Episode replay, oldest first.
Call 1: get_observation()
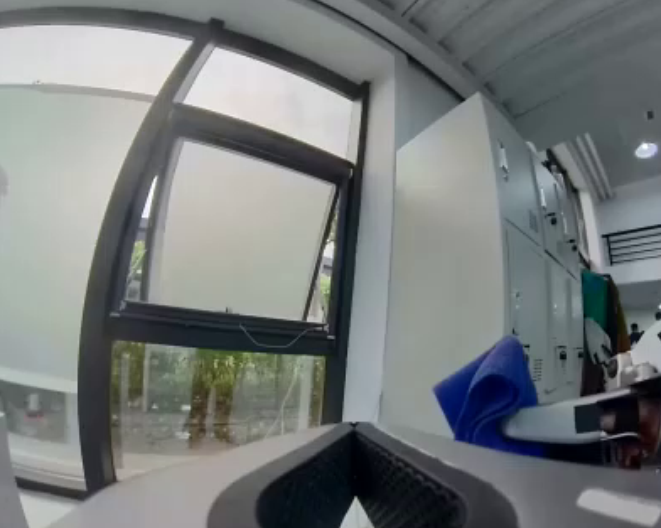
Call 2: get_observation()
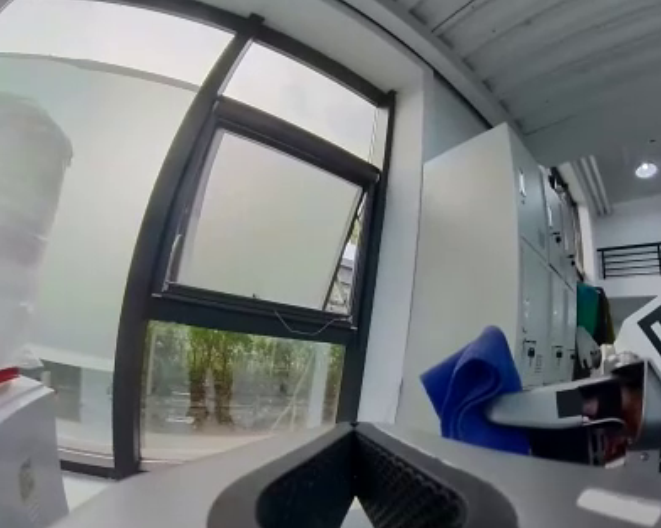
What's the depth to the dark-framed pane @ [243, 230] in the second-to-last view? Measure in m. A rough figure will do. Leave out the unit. 1.09
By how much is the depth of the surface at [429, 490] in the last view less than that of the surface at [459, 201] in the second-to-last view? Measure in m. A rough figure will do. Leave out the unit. 0.61
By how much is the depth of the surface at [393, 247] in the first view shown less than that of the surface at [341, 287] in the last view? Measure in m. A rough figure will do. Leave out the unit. 0.36
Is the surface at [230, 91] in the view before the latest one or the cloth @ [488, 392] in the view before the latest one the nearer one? cloth @ [488, 392] in the view before the latest one
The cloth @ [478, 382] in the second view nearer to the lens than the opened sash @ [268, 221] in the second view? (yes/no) yes
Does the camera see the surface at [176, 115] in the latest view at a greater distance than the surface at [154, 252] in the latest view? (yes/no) yes
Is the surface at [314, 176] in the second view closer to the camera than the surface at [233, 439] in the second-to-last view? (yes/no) no
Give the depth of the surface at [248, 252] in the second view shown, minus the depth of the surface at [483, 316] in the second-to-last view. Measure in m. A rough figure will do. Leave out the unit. 0.58
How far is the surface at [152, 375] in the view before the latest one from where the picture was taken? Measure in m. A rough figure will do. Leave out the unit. 0.85
